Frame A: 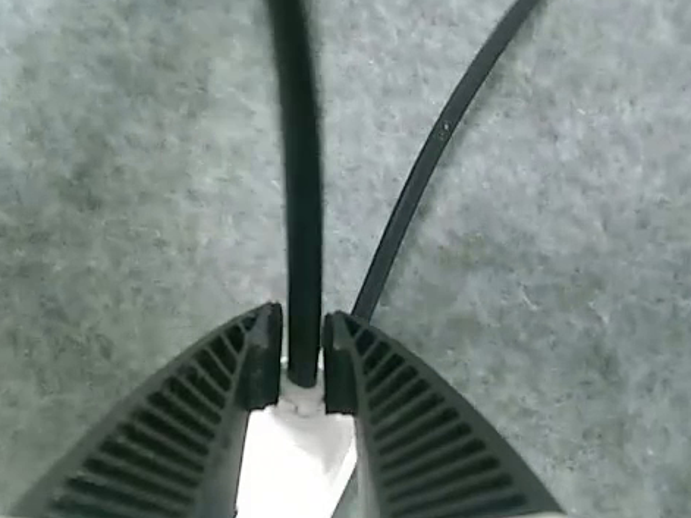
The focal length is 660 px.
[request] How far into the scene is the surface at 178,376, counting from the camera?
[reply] about 10.5 centimeters
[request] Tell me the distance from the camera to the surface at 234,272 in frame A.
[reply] about 18.6 centimeters
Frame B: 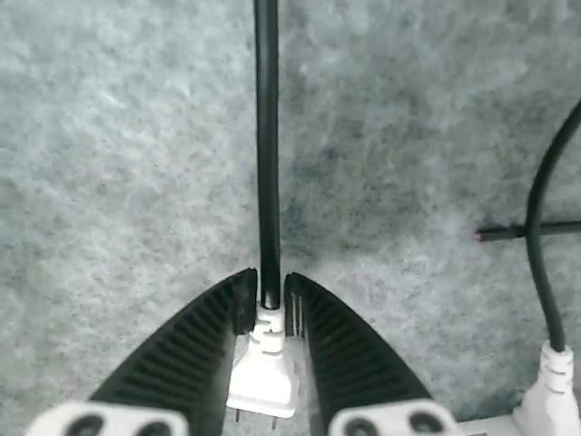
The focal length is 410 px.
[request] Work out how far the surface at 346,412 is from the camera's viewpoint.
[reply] about 7.7 centimeters
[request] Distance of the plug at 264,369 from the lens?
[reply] about 12.5 centimeters
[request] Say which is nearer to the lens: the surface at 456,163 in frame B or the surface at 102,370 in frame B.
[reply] the surface at 456,163 in frame B
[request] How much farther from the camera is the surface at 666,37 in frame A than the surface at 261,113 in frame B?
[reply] 7.6 centimeters
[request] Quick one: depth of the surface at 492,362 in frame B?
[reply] about 14.7 centimeters
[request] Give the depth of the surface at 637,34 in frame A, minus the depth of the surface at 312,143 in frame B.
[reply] 6.2 centimeters
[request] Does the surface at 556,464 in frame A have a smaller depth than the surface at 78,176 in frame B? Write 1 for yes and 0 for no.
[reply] 0
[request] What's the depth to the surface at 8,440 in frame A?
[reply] about 19.0 centimeters
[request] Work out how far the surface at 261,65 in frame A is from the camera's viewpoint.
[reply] about 19.1 centimeters
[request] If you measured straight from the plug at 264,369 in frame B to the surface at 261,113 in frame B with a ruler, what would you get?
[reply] about 7.5 centimeters
